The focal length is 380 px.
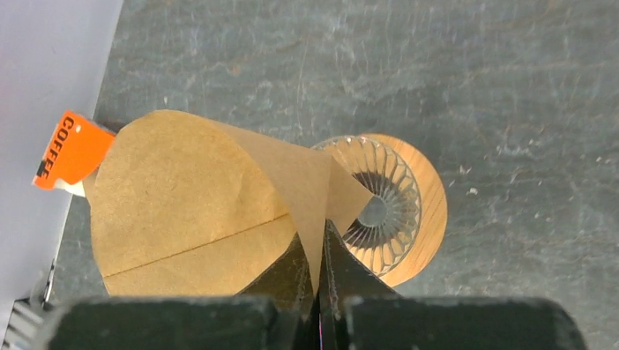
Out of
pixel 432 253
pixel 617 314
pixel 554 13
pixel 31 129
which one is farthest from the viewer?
pixel 31 129

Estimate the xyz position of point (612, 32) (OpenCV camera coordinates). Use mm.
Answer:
(296, -140, 360)

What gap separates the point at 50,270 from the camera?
2.182 feet

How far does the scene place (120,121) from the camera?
617 mm

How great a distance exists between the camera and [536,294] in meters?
0.362

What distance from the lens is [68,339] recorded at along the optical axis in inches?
1.28

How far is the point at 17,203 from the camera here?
0.641 meters

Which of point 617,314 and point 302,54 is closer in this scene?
point 617,314

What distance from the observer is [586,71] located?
0.365 meters

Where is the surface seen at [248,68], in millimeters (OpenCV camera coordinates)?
(-83, -146, 528)

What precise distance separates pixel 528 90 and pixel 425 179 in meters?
0.202

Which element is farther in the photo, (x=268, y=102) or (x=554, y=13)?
(x=268, y=102)

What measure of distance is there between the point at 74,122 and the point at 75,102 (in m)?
0.135

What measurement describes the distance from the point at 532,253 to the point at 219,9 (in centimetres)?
51.3

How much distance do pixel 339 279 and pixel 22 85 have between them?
70.9cm

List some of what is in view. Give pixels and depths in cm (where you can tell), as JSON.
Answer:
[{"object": "filter", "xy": [180, 208]}, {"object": "orange packet marked COFFEE", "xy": [70, 149], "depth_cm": 57.0}, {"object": "dripper", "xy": [391, 208], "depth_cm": 28.9}]

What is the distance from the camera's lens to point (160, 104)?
23.09 inches

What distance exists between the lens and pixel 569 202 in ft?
1.179
